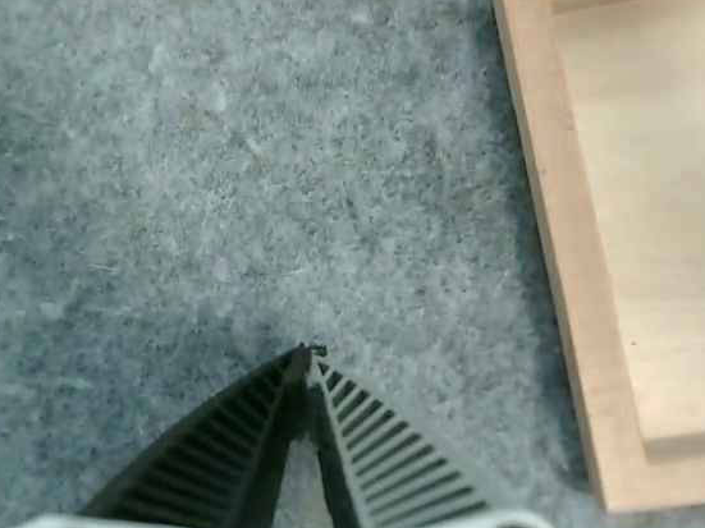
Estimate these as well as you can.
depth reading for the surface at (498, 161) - 136 mm
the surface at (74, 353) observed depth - 139 mm
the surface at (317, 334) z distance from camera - 135 mm
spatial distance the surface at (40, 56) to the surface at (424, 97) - 100 mm
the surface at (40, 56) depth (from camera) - 150 mm
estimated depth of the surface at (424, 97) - 140 mm
